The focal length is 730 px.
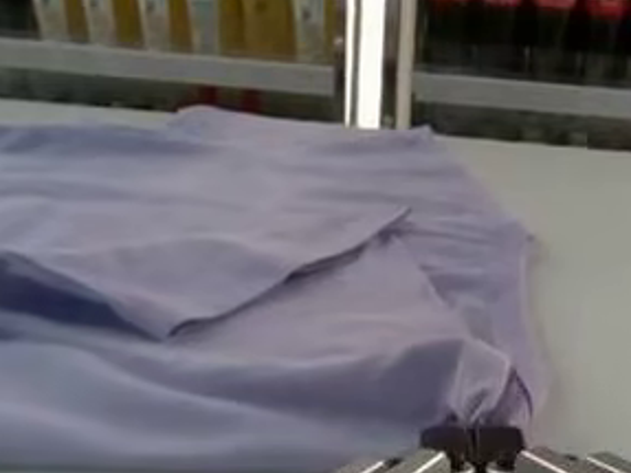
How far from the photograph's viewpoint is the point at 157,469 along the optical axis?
23.5 centimetres

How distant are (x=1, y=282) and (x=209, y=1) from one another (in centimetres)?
81.7

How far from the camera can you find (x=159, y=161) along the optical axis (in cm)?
47.8

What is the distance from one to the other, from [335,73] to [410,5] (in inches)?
5.16

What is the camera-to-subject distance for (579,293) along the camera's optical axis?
33.1 centimetres

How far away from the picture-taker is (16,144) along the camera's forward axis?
19.10 inches

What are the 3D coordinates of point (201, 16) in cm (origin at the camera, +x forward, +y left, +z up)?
(105.9, 14.9, 29.8)

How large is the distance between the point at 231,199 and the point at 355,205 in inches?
2.70

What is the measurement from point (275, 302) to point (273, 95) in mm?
969

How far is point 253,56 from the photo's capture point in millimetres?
1060

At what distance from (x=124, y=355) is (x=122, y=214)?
0.141 meters

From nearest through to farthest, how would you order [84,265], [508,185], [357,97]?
[84,265] → [508,185] → [357,97]

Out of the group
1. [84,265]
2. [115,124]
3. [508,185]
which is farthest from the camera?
[115,124]

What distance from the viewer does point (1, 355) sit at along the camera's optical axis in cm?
28.7

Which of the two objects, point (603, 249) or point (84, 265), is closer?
point (84, 265)

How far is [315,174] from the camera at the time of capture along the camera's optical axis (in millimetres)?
458

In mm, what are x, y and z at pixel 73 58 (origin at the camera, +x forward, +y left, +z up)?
(1102, 325, 244)

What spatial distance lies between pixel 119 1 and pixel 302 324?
888 millimetres

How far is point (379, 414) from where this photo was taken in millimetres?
263

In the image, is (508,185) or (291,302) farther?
(508,185)

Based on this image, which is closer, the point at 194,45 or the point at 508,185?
the point at 508,185

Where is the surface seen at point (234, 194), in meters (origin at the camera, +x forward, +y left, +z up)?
(0.431, 0.044, 0.023)

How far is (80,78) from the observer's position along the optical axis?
1.346 metres
